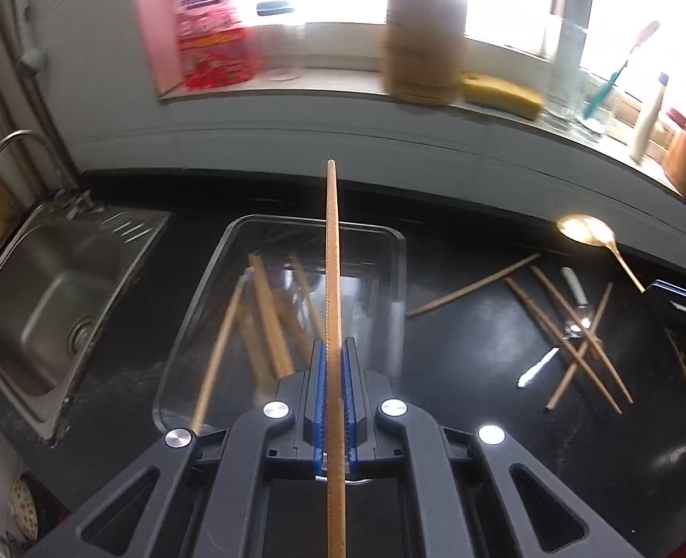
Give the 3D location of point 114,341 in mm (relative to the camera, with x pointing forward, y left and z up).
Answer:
(301, 275, -79)

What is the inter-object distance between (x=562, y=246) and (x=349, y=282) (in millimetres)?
329

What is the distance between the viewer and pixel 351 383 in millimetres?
97

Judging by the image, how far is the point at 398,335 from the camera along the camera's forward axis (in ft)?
0.98

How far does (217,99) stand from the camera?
1.101 feet

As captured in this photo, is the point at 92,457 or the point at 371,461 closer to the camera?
the point at 371,461

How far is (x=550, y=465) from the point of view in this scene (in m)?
0.23

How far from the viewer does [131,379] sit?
0.909 ft

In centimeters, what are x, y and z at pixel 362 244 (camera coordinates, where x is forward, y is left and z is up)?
(36.0, -2.3, 4.0)

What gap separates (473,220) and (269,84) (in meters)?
0.32

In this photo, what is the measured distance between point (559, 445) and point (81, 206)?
0.76m

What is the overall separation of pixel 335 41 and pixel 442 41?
0.521 feet

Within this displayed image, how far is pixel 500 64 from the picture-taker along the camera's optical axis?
0.29 meters

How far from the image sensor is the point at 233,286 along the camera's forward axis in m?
0.34

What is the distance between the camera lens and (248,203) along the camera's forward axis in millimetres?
441

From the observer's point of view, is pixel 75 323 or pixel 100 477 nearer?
pixel 100 477

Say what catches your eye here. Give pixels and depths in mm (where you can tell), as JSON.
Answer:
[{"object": "wooden chopstick", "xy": [332, 256], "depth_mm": 145}, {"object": "clear glass tray", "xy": [231, 241]}, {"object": "red package", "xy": [213, 31], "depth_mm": 267}, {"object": "wooden canister", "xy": [423, 42], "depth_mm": 234}, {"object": "spoon", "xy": [586, 230]}, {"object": "white-handled utensil", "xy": [575, 290], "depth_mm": 344}]

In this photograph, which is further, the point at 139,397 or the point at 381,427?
the point at 139,397
